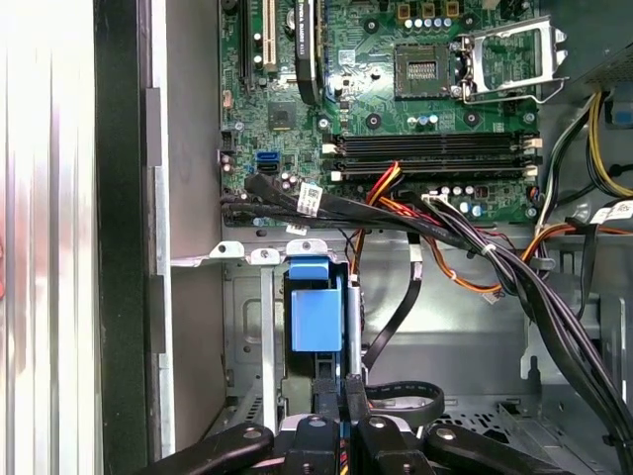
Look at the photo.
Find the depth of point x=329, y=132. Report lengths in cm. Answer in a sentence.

Point x=329, y=132 has a depth from the camera of 30.4 cm.

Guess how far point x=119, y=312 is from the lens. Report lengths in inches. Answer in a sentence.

Along the camera's viewing axis, point x=119, y=312 is 6.0 in out.

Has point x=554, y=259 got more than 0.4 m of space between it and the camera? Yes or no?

no

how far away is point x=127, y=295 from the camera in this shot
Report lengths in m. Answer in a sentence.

Relative to the camera, point x=127, y=295 sits at a depth of 0.153 m.

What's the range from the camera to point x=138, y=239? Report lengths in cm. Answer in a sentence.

The distance from the camera to point x=138, y=239 is 15.3 cm.

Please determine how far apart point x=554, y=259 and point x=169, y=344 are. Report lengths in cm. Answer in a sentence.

A string stretched from point x=554, y=259 to point x=169, y=344 would measure 25.1 cm.

